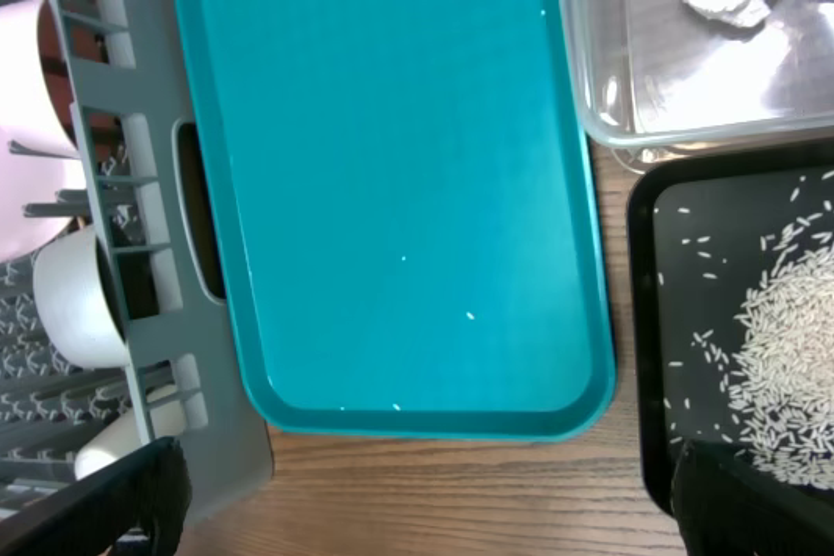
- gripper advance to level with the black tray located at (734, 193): 18.8 cm.
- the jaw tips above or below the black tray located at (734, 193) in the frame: Below.
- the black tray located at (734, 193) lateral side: Right.
